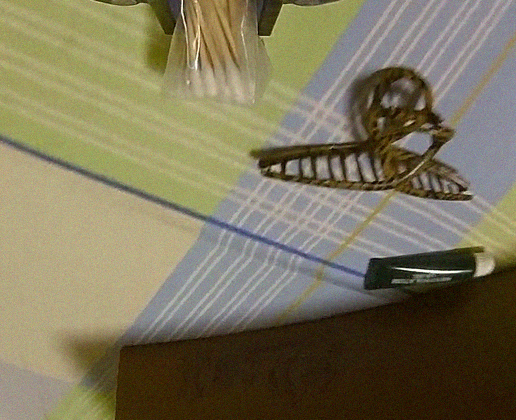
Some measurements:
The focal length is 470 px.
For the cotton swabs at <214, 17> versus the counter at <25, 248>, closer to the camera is the cotton swabs.
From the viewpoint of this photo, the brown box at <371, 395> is 24.3 centimeters away.
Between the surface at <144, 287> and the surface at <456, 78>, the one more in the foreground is the surface at <456, 78>.
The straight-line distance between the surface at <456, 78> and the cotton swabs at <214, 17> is 12.9 centimeters.
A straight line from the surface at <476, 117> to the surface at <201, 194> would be 13.9 centimeters long.
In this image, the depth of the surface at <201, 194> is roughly 22.0 centimeters.
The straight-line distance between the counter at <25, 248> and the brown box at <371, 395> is 19.7 centimeters.
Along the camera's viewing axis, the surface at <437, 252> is 27.7 centimeters out.
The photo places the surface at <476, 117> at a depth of 21.7 centimeters.
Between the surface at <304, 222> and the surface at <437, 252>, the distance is 9.5 centimeters.
